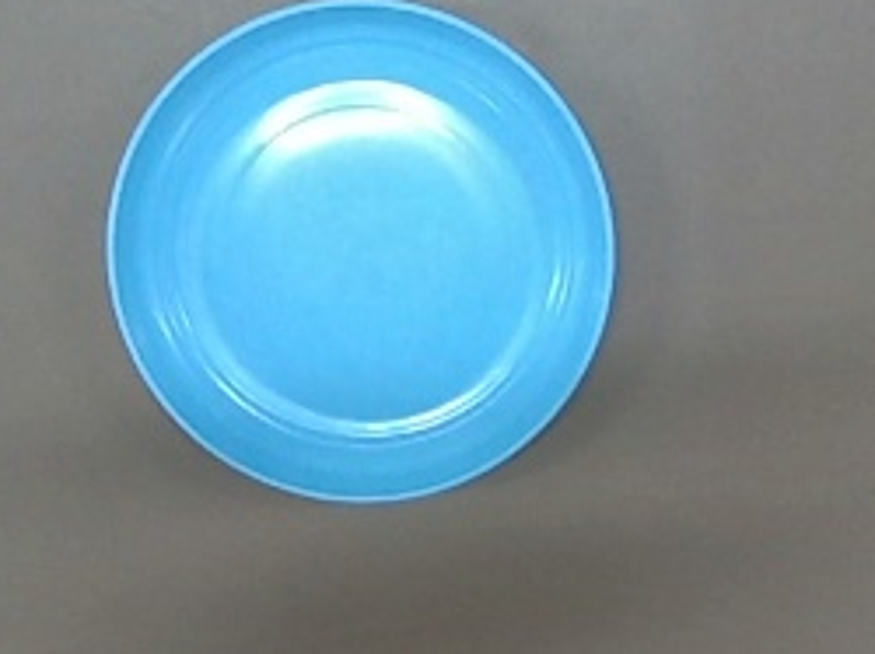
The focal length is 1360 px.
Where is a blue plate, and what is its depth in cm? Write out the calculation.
Pixel: (365, 250)
Edge pixels: (106, 250), (614, 250)
Span in the image = 614 - 106 = 508 px
Actual span ≈ 19.8 cm
Depth = focal length × actual span / span in the image = 1360 × 19.8 / 508 = 53.0 cm
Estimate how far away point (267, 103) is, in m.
0.54
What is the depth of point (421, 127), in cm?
53.8
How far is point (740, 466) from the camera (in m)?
0.57
